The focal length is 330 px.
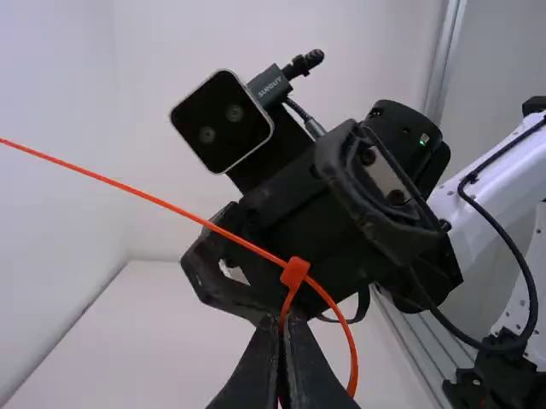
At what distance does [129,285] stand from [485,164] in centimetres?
80.7

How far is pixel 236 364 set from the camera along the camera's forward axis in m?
0.606

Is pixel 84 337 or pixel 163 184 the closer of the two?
pixel 84 337

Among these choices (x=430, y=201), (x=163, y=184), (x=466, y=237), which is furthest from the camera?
(x=163, y=184)

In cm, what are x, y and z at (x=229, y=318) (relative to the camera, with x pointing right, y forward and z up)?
(-11.2, 73.8, -24.6)

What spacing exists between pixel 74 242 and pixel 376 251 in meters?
0.714

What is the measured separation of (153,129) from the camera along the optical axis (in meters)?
0.864

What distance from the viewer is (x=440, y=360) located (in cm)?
61.3

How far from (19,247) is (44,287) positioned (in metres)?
0.106

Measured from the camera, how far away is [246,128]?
0.173 m

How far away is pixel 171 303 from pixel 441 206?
2.168ft

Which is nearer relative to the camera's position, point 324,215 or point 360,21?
point 324,215

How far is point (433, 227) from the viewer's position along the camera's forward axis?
0.139 meters

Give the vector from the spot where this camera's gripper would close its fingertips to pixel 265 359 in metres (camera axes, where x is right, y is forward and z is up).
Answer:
(-0.003, -0.028, 0.004)

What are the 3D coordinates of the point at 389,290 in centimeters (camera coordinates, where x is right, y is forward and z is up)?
(8.1, 24.8, -6.1)

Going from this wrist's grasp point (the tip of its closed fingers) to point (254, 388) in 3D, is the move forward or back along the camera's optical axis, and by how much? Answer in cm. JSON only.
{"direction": "back", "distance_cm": 3.8}

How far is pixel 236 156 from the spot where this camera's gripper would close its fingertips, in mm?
105

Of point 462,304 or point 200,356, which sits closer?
point 200,356

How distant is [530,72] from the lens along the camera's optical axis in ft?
2.799

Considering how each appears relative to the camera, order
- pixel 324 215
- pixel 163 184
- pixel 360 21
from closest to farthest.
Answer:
pixel 324 215, pixel 360 21, pixel 163 184

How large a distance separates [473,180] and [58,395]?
0.641 meters

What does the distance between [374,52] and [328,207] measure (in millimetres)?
803

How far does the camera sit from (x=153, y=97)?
84.0 centimetres

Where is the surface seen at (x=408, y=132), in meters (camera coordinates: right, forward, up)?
(0.088, 0.229, 0.052)

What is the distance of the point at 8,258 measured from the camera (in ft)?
1.671

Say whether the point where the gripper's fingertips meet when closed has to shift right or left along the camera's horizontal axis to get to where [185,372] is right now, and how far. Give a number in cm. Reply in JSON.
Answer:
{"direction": "left", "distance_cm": 16.5}

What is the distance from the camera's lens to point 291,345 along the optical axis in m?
0.072
